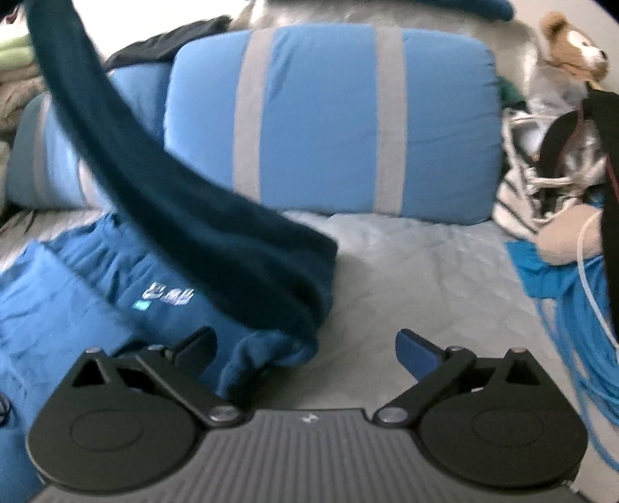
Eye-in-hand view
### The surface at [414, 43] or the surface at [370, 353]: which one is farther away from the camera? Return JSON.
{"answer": "surface at [414, 43]"}

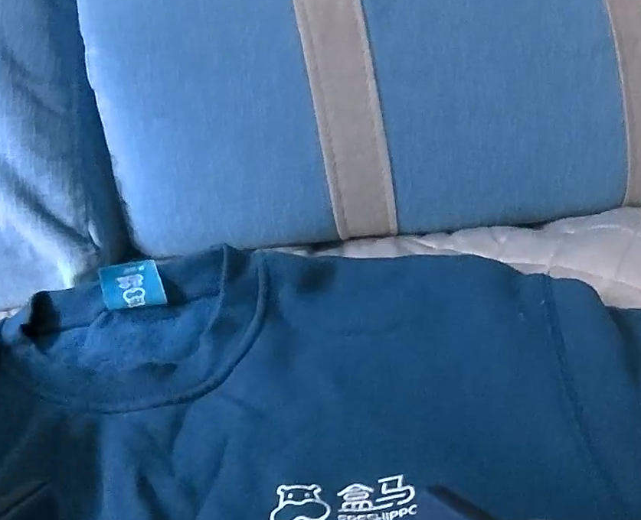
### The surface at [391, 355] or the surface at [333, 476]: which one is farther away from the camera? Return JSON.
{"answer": "surface at [391, 355]"}

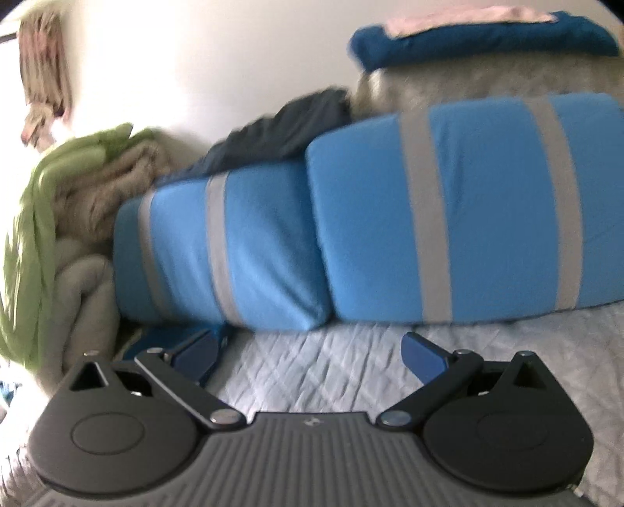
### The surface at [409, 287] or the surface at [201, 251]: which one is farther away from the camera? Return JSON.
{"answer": "surface at [201, 251]"}

